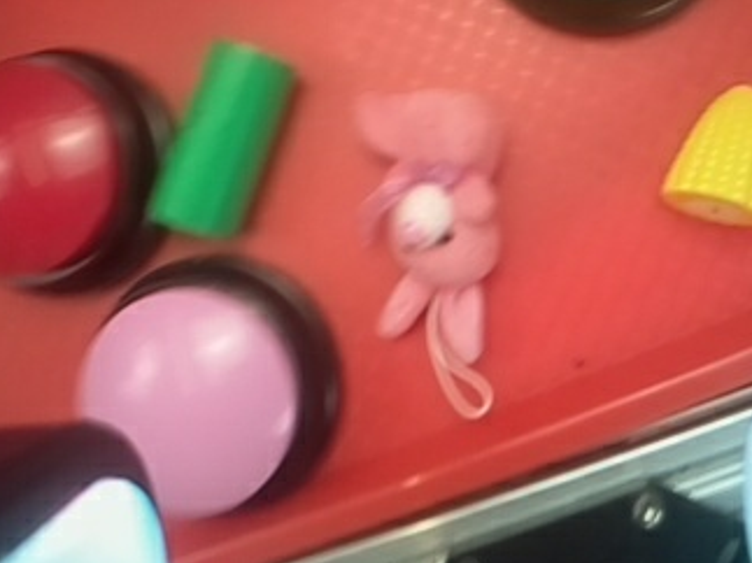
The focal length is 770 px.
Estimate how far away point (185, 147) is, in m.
0.24
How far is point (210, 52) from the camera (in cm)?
23.8
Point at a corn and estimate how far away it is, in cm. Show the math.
Position in the image: (720, 177)
Edges: (712, 218), (745, 88)
Apparent span = √((745 - 712)² + (218 - 88)²) = 134 px
Actual span ≈ 4.2 cm
Depth = focal length · actual span / apparent span = 770 · 4.2 / 134 = 24.1 cm
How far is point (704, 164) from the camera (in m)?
0.23
